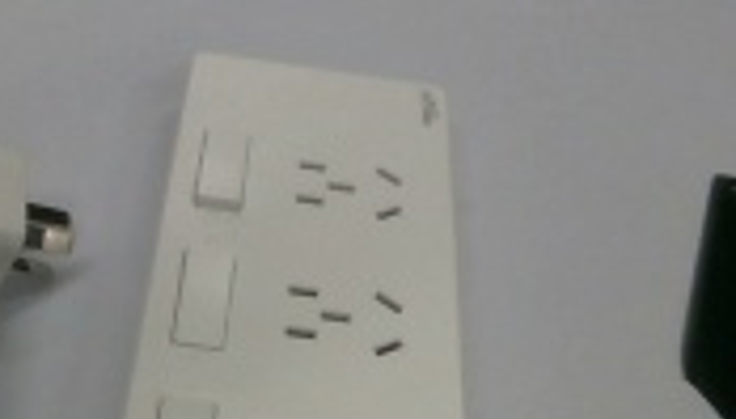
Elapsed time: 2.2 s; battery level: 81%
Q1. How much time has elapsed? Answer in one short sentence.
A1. The elapsed time is 2.2 s.

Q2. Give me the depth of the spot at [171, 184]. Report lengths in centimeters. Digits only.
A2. 26.3

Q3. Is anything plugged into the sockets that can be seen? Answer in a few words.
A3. No, they are empty

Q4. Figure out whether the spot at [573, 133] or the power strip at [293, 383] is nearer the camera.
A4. power strip at [293, 383]

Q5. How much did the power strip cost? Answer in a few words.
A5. Can't tell from the photo

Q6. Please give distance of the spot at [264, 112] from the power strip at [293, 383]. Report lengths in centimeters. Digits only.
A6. 9.2

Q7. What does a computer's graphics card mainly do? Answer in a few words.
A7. Renders images for display

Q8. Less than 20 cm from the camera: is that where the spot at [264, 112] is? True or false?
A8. false

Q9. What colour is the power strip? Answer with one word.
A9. White

